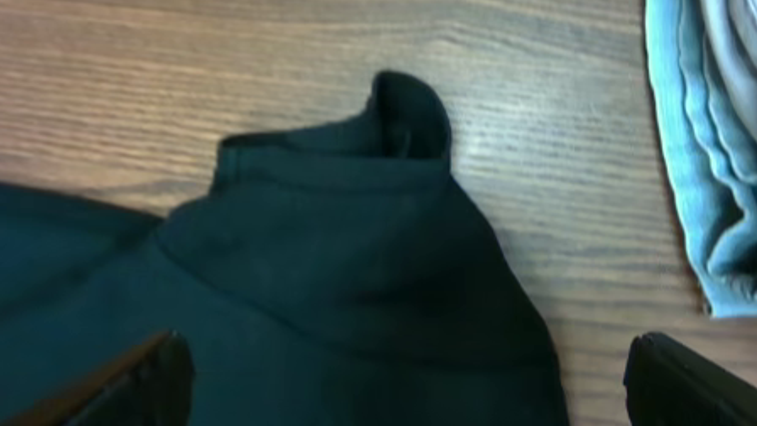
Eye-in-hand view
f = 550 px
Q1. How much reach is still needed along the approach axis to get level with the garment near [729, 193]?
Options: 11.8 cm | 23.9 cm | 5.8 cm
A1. 11.8 cm

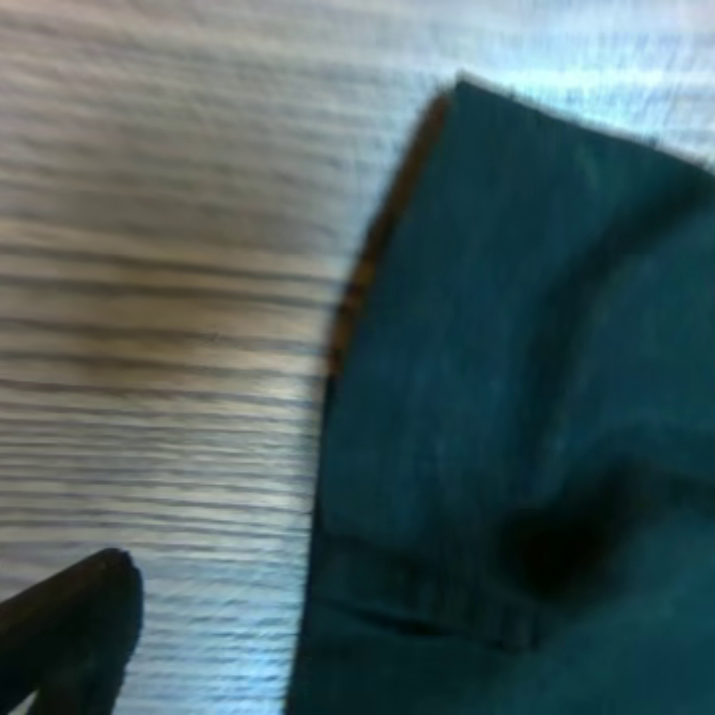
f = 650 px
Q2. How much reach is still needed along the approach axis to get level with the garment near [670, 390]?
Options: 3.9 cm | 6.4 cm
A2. 6.4 cm

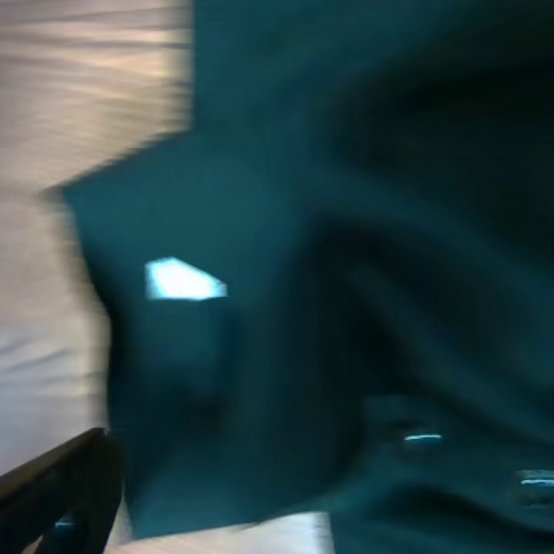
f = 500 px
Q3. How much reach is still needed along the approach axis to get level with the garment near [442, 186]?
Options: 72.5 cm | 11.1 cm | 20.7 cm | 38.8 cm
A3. 11.1 cm

